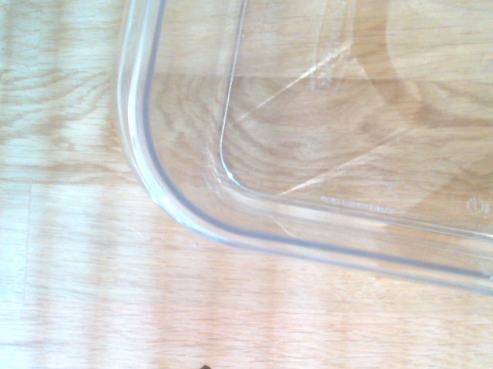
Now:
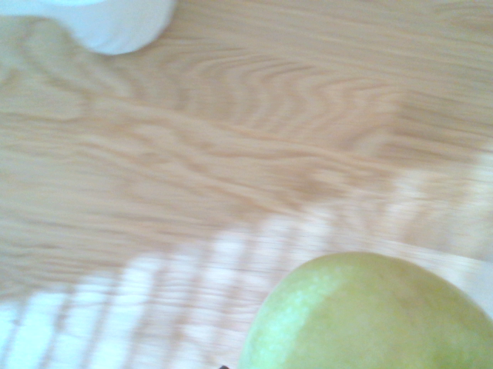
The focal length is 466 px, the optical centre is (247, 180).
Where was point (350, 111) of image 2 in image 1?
out of view
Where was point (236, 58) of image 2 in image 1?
out of view
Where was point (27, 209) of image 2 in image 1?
out of view
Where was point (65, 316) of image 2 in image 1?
out of view
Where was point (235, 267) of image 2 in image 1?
out of view
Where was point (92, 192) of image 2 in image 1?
out of view
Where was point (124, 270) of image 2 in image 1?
out of view
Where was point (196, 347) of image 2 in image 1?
out of view
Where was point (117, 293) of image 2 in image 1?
out of view
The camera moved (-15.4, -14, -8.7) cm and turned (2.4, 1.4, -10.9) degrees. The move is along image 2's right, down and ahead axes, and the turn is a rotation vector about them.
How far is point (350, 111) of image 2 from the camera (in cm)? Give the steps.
In image 1: out of view, so can't triangulate
Depth ≈ 31.5 cm
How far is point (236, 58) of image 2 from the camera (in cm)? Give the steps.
In image 1: out of view, so can't triangulate
Depth ≈ 31.8 cm
